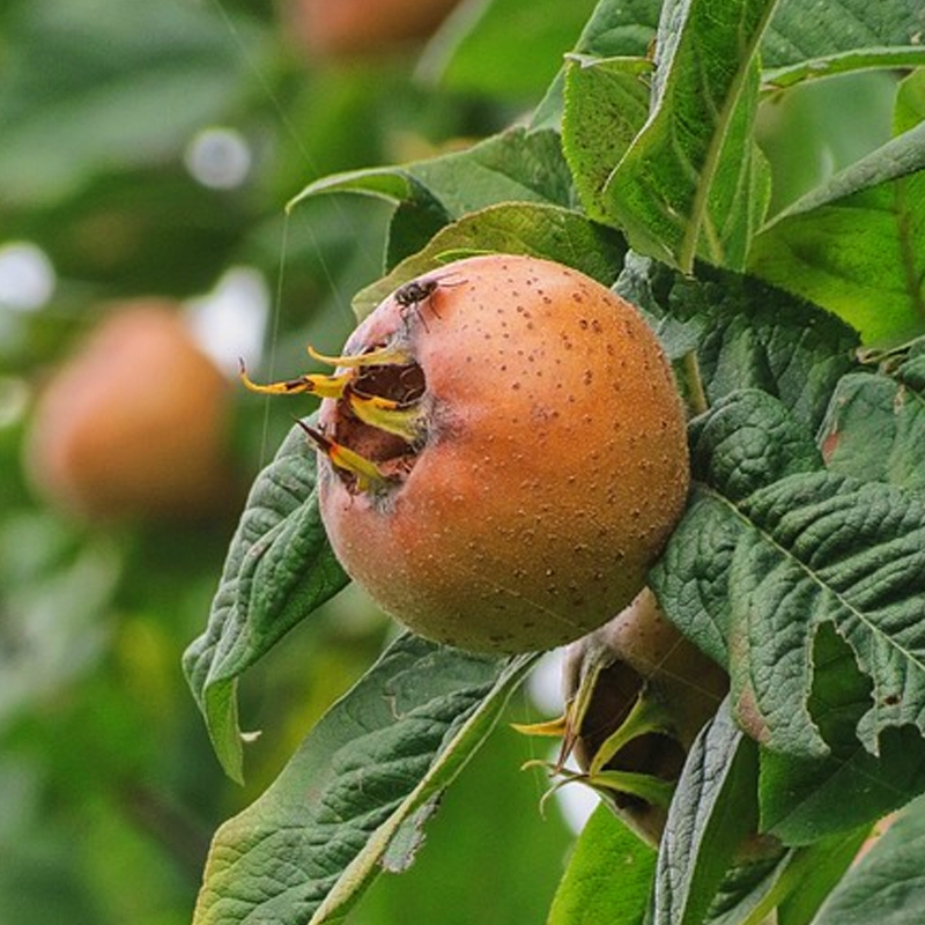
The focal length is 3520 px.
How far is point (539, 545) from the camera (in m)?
0.38
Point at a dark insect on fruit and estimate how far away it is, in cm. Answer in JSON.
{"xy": [421, 295], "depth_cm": 38.5}
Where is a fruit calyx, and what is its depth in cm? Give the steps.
Location: (365, 413)
Edges: (312, 348), (409, 471)
Apparent size = √((409 - 312)² + (471 - 348)²) = 157 px
True size ≈ 1.7 cm
Distance = focal length · true size / apparent size = 3520 · 1.7 / 157 = 38.1 cm
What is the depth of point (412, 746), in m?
0.42
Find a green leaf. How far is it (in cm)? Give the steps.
Location: (263, 590)
Edges: (217, 756), (311, 448)
Apparent size = √((311 - 217)² + (756 - 448)²) = 322 px
True size ≈ 3.8 cm
Distance = focal length · true size / apparent size = 3520 · 3.8 / 322 = 41.5 cm
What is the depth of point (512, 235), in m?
0.41
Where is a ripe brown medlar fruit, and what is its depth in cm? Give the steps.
Location: (498, 452)
Edges: (491, 254), (509, 650)
Apparent size = √((509 - 491)² + (650 - 254)²) = 396 px
True size ≈ 4.3 cm
Distance = focal length · true size / apparent size = 3520 · 4.3 / 396 = 38.2 cm
